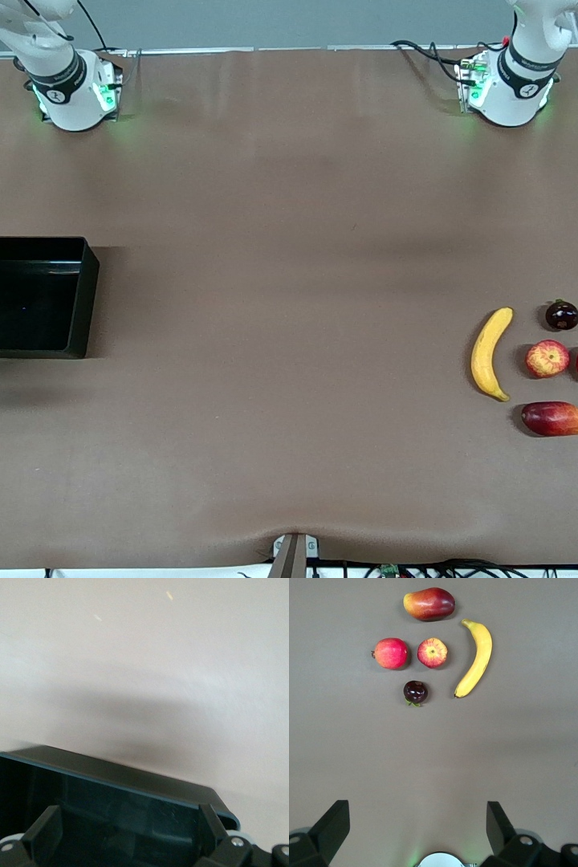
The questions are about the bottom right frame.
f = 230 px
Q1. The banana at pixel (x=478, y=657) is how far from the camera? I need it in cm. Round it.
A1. around 56cm

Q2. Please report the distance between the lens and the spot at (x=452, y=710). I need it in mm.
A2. around 625mm

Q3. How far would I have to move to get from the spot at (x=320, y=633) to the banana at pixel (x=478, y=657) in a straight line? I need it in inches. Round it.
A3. around 16in

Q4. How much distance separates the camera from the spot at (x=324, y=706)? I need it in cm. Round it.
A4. around 65cm

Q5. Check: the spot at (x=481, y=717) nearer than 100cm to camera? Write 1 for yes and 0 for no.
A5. 1

